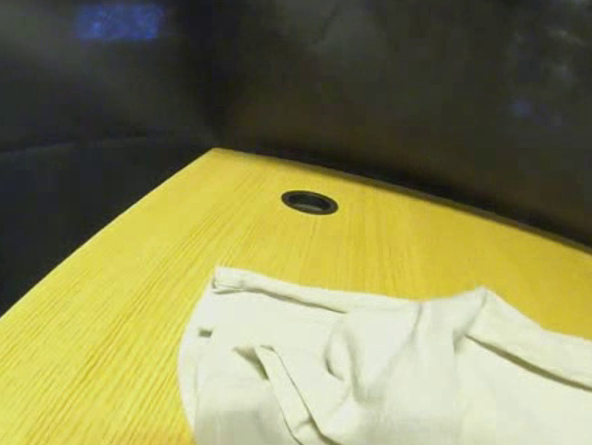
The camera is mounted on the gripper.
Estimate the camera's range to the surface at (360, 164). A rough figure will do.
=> ~50 cm
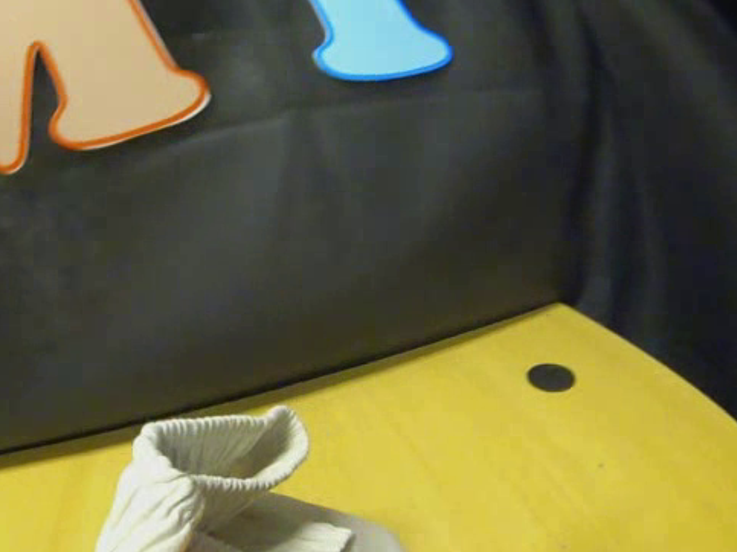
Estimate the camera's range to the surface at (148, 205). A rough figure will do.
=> ~40 cm
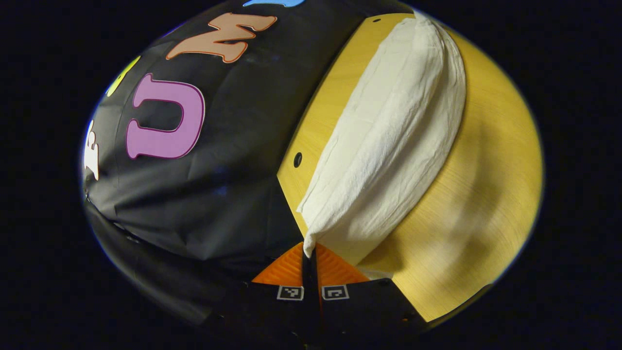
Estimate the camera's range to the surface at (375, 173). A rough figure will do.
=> ~13 cm
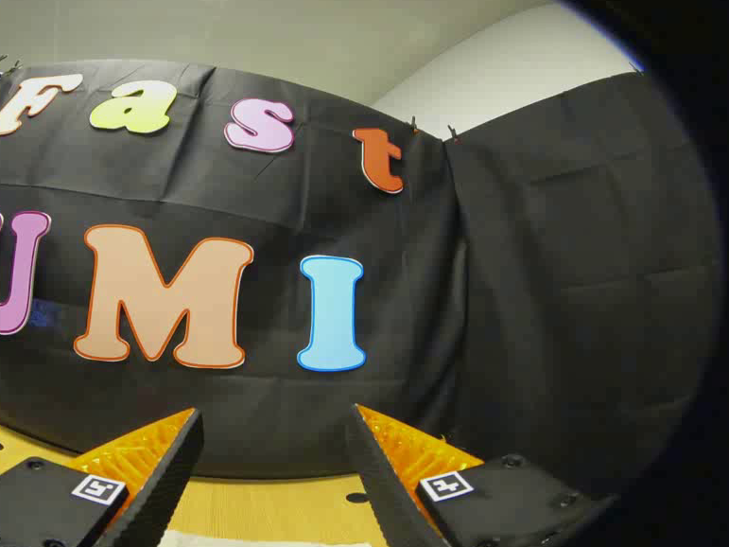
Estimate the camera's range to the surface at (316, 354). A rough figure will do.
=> ~62 cm
